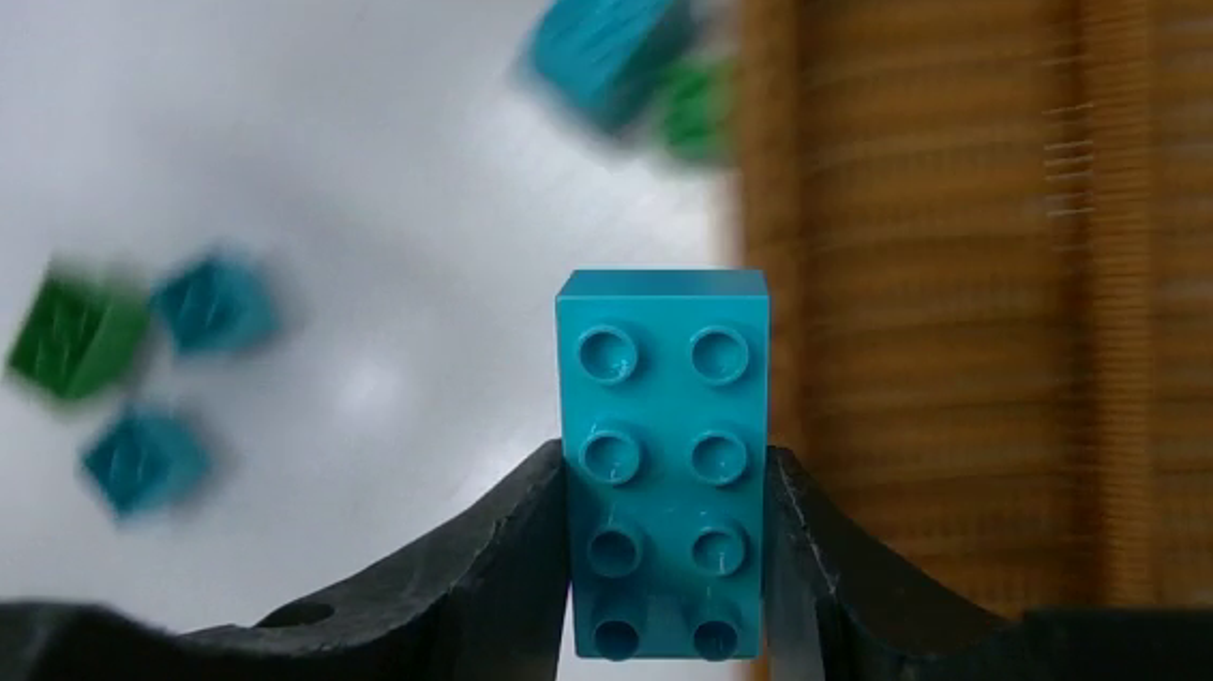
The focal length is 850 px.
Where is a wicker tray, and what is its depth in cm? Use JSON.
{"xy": [1055, 106], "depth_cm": 26.8}
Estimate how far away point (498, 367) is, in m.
0.304
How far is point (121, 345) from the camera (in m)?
0.312
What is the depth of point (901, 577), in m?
0.090
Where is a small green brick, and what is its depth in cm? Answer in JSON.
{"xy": [84, 330], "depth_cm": 30.6}
